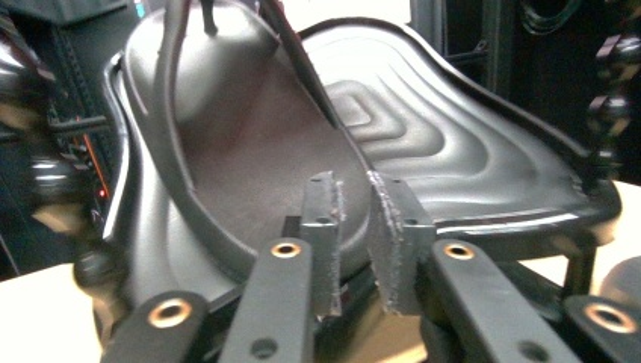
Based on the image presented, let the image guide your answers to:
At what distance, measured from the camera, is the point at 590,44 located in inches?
43.58

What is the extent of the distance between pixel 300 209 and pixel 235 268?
0.037 meters

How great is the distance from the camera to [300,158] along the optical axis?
0.168 m

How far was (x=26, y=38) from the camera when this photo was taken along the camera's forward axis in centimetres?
144.6

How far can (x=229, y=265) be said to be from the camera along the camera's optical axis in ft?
0.446

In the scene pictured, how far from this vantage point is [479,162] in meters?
0.214

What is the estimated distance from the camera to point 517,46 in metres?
1.294

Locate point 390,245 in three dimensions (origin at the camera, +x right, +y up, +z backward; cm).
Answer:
(1.8, -1.6, -8.4)

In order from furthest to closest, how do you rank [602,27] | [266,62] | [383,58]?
[602,27], [383,58], [266,62]

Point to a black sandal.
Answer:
(250, 136)

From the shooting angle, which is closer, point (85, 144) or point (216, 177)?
point (216, 177)

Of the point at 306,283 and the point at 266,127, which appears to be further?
the point at 266,127

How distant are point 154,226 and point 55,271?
0.348m

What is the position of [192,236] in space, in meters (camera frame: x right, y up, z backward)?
(-0.063, -0.027, -0.161)

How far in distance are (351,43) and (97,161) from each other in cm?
178.3

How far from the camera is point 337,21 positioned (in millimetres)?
331

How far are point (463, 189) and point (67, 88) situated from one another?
6.260 feet

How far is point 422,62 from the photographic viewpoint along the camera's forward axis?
297 millimetres
